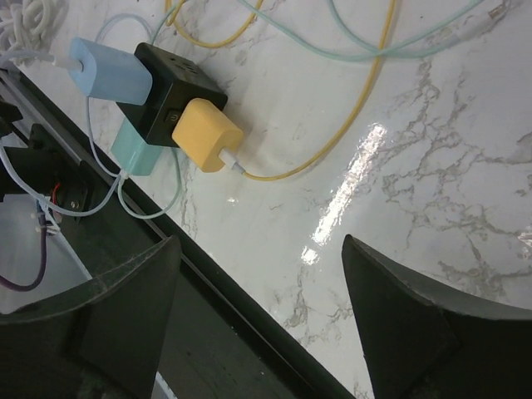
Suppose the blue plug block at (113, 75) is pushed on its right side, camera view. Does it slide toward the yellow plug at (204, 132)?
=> No.
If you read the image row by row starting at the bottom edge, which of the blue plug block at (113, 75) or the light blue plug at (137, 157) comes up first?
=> The light blue plug.
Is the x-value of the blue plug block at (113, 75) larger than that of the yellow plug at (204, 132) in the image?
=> No.
